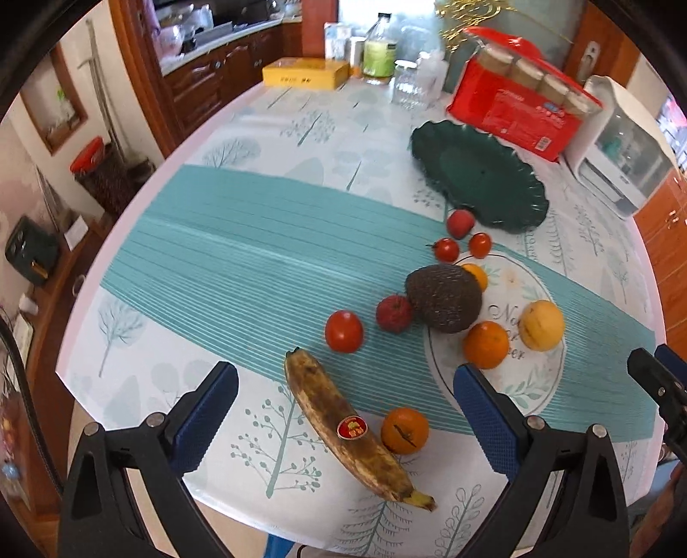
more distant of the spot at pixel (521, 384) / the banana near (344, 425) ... the spot at pixel (521, 384)
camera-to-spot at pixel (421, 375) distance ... 0.22 metres
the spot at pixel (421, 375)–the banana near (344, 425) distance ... 0.09 metres
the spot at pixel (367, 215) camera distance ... 0.30 metres
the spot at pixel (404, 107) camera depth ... 0.43 metres
